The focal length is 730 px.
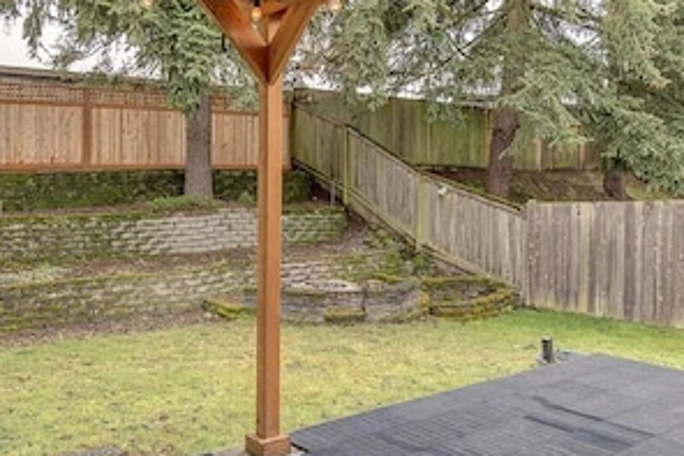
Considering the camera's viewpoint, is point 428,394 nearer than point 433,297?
Yes

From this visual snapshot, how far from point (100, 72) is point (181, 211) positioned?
7.35 ft

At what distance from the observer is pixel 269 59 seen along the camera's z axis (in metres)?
4.15

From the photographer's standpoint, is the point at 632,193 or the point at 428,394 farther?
the point at 632,193

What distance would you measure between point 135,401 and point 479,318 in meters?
4.68

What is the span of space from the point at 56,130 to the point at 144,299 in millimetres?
3573

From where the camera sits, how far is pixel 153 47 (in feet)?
29.7

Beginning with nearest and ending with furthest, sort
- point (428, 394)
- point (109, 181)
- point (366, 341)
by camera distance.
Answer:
1. point (428, 394)
2. point (366, 341)
3. point (109, 181)

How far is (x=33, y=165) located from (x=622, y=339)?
788 cm

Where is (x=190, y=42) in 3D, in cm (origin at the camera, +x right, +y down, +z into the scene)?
(-193, -233, 910)

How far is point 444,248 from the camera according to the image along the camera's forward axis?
33.5 ft

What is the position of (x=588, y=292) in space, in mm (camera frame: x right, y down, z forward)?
(2847, 767, 8786)

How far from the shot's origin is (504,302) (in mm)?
9053

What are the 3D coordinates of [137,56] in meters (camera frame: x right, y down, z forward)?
(-2.72, -2.25, 9.45)

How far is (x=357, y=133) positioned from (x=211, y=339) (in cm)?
575

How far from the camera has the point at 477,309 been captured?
867cm

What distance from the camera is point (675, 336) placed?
776 cm

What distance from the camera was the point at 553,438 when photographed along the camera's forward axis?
4.42 metres

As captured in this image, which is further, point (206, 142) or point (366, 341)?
point (206, 142)

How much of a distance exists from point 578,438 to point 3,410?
3757mm

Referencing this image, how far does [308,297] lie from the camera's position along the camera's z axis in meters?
8.02

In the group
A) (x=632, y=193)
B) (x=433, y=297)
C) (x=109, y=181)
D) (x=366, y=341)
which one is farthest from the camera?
(x=632, y=193)

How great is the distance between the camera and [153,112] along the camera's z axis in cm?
1110
